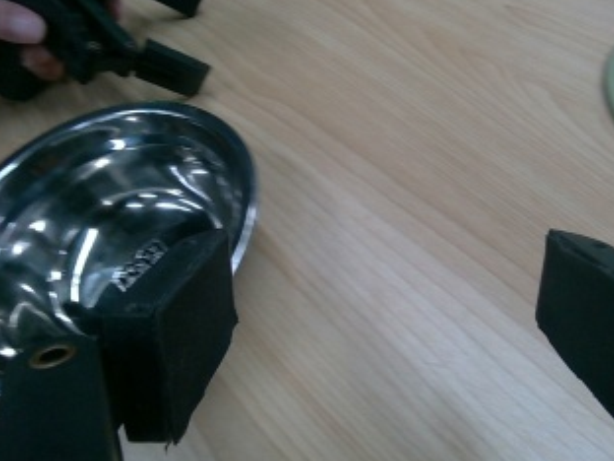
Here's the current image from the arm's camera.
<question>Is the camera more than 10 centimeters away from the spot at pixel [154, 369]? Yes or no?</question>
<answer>No.</answer>
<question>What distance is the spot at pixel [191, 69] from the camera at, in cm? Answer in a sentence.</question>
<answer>The estimated depth of the spot at pixel [191, 69] from the camera is 26.6 centimeters.</answer>
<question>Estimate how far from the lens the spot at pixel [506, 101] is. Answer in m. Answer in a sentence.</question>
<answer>The spot at pixel [506, 101] appears at a camera distance of 0.232 meters.</answer>
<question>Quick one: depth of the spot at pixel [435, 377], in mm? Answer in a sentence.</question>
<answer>Seen from the camera, the spot at pixel [435, 377] lies at a depth of 163 millimeters.</answer>
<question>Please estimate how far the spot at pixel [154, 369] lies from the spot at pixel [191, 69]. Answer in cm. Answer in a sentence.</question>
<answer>The estimated distance from the spot at pixel [191, 69] to the spot at pixel [154, 369] is 23.5 centimeters.</answer>
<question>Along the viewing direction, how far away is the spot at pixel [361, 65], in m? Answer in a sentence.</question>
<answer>The spot at pixel [361, 65] is at a depth of 0.272 meters.</answer>
